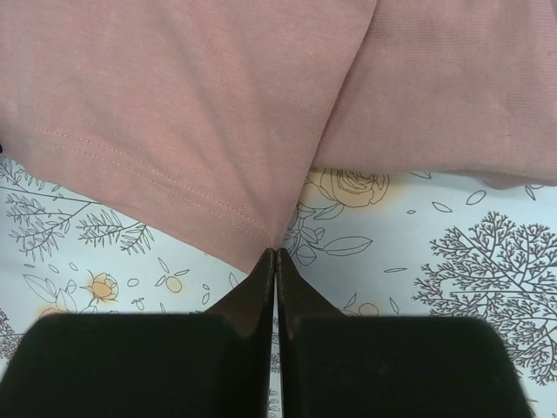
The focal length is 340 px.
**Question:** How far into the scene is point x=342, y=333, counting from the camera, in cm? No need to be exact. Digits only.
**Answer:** 3

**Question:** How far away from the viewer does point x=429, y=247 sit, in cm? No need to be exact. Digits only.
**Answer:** 14

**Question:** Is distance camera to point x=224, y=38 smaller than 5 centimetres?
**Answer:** No.

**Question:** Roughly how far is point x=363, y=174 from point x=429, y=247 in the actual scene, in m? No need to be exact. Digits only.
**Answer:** 0.04

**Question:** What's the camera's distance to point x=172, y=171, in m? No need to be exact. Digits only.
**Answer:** 0.15

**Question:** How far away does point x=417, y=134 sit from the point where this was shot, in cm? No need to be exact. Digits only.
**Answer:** 11

